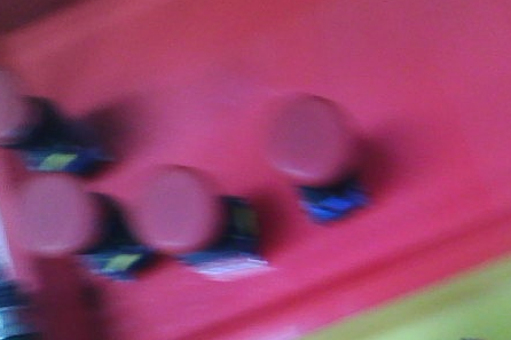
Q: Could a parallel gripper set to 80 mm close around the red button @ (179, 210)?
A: Yes
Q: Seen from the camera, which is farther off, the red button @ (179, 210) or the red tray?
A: The red tray
